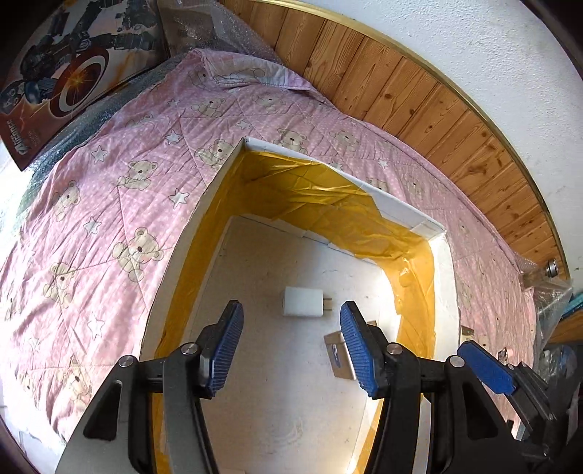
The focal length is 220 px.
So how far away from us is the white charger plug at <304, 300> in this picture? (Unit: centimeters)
22.8 centimeters
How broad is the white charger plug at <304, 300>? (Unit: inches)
1.2 inches
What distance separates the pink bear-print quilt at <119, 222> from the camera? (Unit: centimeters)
21.8 centimeters
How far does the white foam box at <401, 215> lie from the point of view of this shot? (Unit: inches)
7.9 inches
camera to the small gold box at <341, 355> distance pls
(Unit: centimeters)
19.9 centimeters
